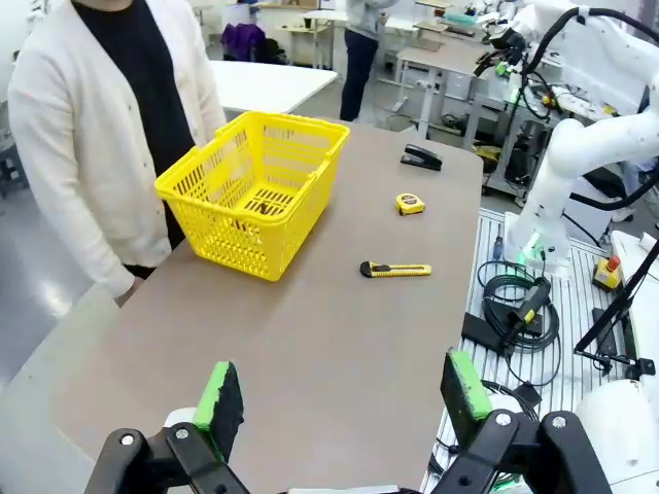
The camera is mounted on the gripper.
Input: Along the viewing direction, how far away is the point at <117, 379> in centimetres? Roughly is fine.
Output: 53 cm or so.
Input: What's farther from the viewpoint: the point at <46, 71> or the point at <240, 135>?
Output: The more distant is the point at <240, 135>.
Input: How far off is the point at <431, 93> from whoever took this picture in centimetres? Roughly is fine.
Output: Roughly 222 cm.
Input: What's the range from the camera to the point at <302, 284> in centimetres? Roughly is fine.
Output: 70 cm, roughly.
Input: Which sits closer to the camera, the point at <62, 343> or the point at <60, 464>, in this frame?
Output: It looks like the point at <60, 464> is nearer.
